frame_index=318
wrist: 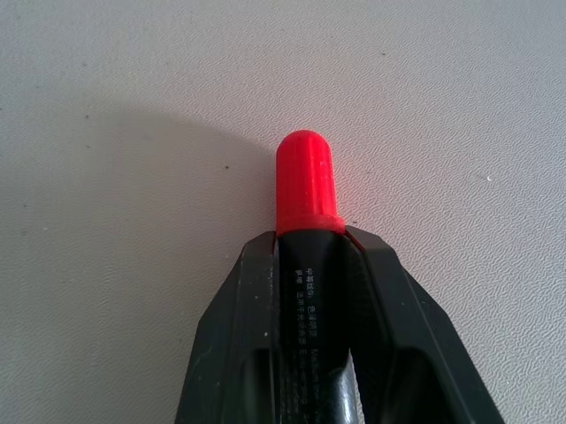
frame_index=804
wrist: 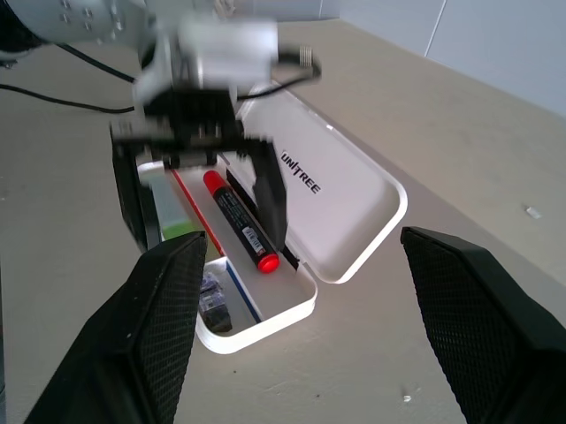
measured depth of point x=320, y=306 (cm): 28.0
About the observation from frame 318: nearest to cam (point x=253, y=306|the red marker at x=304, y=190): point x=253, y=306
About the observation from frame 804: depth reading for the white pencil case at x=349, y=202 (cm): 25.4
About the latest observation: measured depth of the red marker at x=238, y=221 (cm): 29.7
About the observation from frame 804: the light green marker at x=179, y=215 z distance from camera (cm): 30.0
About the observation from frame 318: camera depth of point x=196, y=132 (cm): 11.7
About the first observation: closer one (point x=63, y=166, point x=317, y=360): point x=317, y=360
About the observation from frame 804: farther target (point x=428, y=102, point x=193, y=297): point x=428, y=102
